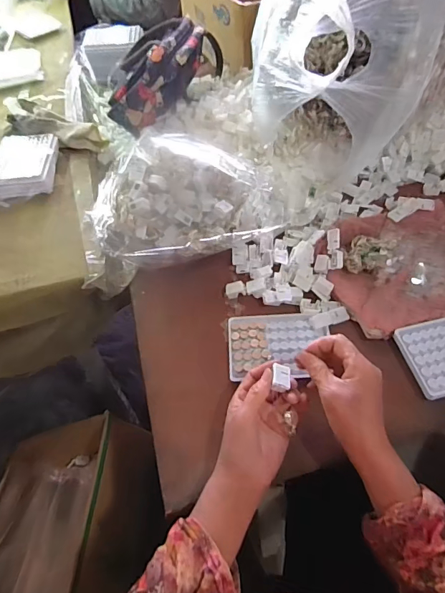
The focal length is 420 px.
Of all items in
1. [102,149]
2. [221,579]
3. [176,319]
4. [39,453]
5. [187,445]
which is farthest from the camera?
[39,453]

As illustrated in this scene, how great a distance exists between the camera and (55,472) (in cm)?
90.6

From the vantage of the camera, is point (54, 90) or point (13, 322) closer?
point (13, 322)

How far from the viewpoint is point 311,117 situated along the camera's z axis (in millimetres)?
678

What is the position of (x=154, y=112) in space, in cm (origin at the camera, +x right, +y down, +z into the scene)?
(-12.3, -33.7, 79.0)

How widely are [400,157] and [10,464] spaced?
3.076 feet

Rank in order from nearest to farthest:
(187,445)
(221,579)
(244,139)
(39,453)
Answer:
(221,579) < (187,445) < (244,139) < (39,453)

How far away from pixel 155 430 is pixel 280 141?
0.491m

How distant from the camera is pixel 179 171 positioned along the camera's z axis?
0.585m

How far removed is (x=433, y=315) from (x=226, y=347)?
27.3 cm

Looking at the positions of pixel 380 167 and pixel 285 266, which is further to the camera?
pixel 380 167

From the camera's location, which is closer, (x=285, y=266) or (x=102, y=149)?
(x=285, y=266)

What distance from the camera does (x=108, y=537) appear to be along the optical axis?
2.132ft

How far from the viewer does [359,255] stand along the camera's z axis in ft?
1.920

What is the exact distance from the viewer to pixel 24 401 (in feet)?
2.785

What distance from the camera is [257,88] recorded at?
674 mm

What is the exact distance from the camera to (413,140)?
71.8 cm

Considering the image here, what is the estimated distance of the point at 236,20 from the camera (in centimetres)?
84.0

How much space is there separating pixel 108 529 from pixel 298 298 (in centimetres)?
46.2

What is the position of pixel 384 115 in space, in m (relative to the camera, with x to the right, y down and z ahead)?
(0.238, -0.265, 0.618)

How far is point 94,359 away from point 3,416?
9.44 inches

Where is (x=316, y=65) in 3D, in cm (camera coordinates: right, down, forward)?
(14.7, -35.9, 66.1)

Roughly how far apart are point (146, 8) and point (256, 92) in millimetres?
726
